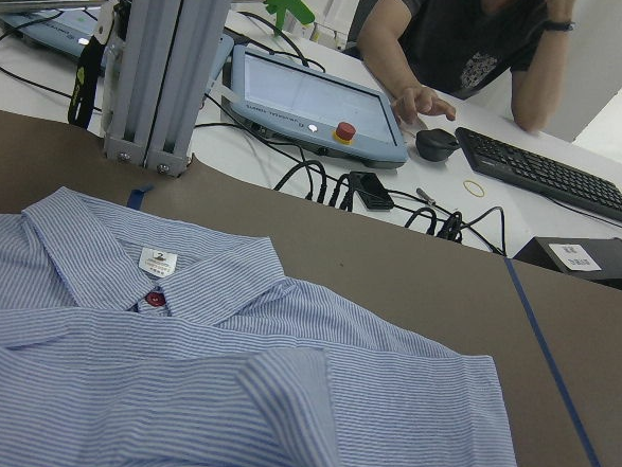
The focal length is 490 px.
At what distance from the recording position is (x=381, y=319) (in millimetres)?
417

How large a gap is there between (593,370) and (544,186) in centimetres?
57.9

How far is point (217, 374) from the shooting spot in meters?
0.28

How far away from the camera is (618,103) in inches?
74.53

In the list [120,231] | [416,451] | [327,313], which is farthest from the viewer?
[327,313]

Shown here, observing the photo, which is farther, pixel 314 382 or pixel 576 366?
pixel 576 366

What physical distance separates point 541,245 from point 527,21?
2.474 ft

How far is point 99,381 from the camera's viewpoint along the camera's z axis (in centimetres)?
27.9

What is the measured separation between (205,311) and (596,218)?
95.0 cm

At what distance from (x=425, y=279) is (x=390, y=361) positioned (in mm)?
123

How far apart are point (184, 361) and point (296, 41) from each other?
2.883 feet

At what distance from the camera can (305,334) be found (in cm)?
37.3

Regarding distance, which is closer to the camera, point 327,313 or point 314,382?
point 314,382

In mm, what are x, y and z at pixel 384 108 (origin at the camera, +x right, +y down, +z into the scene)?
(133, -228, 906)

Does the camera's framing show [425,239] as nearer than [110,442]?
No

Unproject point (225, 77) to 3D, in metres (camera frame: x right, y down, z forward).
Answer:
(-0.138, -0.250, 0.794)

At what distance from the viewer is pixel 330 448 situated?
166 mm

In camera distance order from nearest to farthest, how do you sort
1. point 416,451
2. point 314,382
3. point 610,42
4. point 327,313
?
1. point 314,382
2. point 416,451
3. point 327,313
4. point 610,42

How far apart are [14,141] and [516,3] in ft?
3.86

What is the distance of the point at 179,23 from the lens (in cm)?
34.3

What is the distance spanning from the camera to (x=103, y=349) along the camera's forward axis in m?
0.29

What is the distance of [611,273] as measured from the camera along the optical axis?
72.7 centimetres

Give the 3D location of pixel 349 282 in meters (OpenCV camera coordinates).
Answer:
(0.034, 0.043, 0.433)
